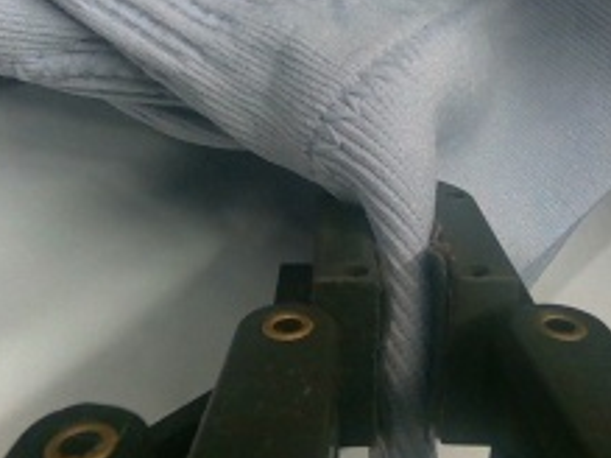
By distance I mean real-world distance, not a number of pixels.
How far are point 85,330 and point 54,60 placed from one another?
5.4 centimetres

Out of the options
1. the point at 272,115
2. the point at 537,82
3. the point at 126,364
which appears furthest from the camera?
the point at 537,82

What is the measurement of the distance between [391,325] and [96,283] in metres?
0.068

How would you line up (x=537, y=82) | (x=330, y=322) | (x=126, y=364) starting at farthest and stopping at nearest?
1. (x=537, y=82)
2. (x=126, y=364)
3. (x=330, y=322)

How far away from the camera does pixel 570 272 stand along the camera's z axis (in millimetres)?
154

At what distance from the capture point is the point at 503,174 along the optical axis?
0.443 feet

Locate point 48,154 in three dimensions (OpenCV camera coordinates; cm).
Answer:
(-5.7, -1.7, 13.8)

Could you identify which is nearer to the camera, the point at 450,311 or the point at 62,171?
the point at 450,311

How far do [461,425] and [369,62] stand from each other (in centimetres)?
5.5

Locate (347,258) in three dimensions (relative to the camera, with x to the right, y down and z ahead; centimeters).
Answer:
(0.6, 0.4, 8.4)

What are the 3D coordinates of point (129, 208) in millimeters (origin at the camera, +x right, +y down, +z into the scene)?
(-39, -5, 137)

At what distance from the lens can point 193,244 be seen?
136 mm

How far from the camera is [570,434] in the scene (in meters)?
0.055

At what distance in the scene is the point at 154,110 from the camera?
0.356 feet

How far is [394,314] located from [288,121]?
33 mm

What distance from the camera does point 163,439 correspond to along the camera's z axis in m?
0.066

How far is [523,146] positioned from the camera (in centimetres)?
13.9

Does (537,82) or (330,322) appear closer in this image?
(330,322)

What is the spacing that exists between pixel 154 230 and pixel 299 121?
0.056 m

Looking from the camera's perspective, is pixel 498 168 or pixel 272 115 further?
pixel 498 168

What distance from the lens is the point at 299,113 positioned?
0.305ft

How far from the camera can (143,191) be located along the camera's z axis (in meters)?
0.139

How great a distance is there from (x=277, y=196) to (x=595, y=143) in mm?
78
